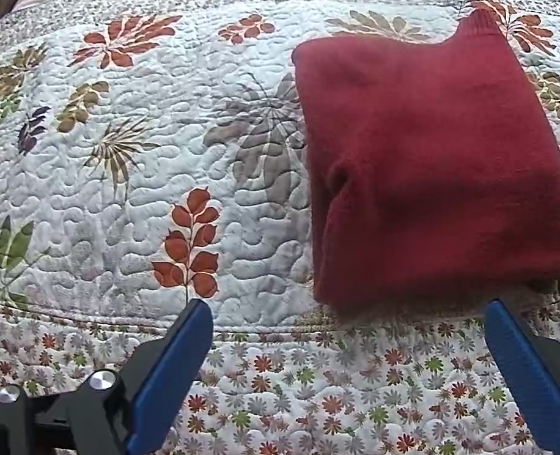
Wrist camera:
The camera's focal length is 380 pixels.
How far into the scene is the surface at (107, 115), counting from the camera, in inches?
15.5 inches

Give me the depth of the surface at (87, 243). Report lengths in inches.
12.6 inches

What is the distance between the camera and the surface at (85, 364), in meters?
0.274 meters

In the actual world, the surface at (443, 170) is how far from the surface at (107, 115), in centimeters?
36.5 centimeters

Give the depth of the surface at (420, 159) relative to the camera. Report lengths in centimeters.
27.5 centimeters

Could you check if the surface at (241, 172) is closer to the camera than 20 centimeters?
No

